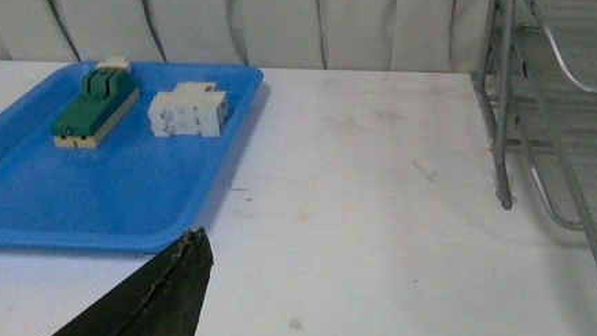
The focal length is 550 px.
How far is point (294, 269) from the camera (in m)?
0.444
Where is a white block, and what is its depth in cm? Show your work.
Pixel: (190, 110)
Edge pixels: (148, 109), (228, 109)
Span in pixels = 228 - 148 = 80 px
Physical span: about 8.2 cm
Depth = focal length * physical span / span in pixels = 550 * 8.2 / 80 = 56.4 cm
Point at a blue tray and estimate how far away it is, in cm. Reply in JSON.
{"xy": [19, 196], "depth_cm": 51.9}
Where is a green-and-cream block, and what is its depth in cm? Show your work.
Pixel: (94, 102)
Edge pixels: (61, 147), (128, 68)
Span in pixels = sqrt((128 - 61)^2 + (147 - 68)^2) = 104 px
Physical span: about 11.2 cm
Depth = focal length * physical span / span in pixels = 550 * 11.2 / 104 = 59.2 cm
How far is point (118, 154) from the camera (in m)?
0.577
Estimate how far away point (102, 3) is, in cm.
69.6
